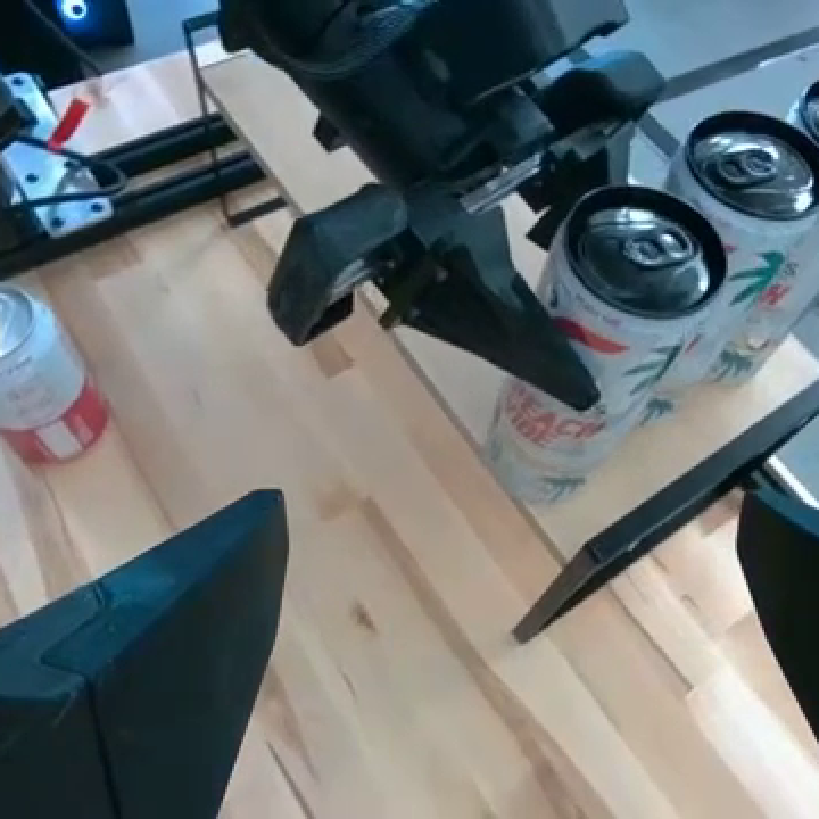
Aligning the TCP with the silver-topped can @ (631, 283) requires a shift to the right.
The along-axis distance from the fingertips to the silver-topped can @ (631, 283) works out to 14 centimetres.
